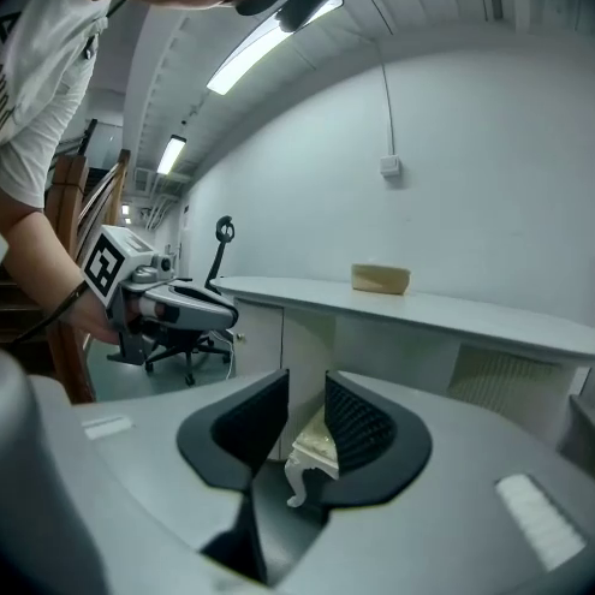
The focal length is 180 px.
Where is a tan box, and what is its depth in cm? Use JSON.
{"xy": [380, 278], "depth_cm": 57.8}
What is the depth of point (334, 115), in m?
0.916
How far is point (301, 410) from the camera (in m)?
0.565
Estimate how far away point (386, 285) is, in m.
0.571
